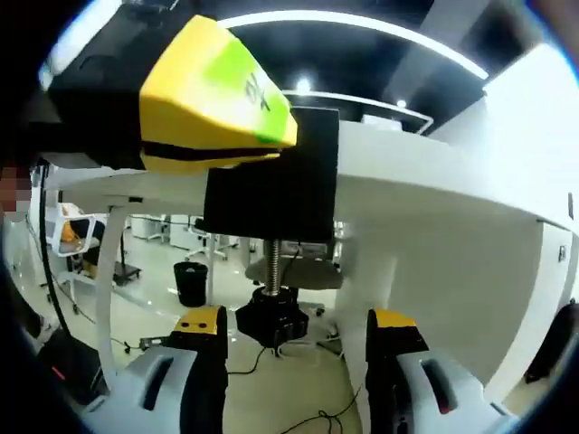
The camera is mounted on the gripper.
point (185, 279) distance from viewpoint = 110.8 cm.
point (141, 221) z distance from camera = 269.8 cm.
distance from camera to point (437, 174) = 6.7 cm.
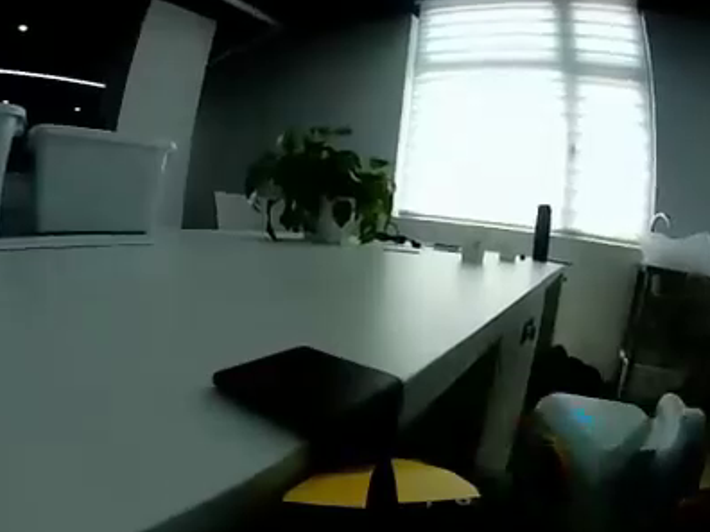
point (285, 325) distance from viewpoint = 21.5 cm.
point (375, 201) z distance from camera = 96.6 cm.
distance from camera to point (580, 344) = 190.3 cm.
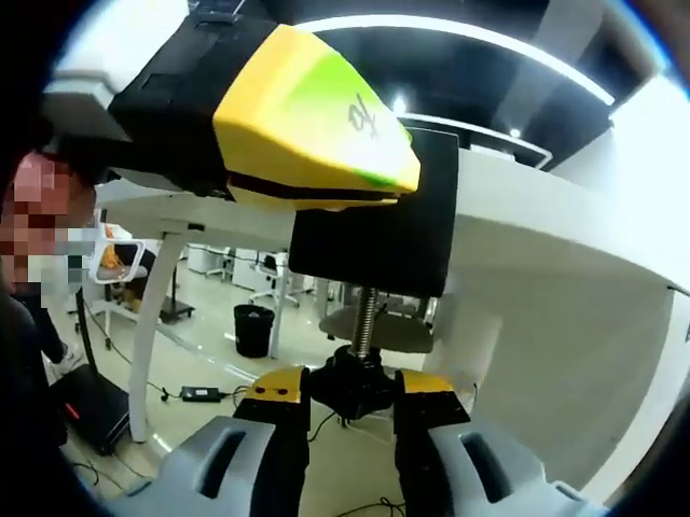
point (449, 253) distance from viewpoint = 6.2 cm.
point (246, 280) z distance from camera = 284.4 cm.
distance from camera to point (246, 298) = 247.8 cm.
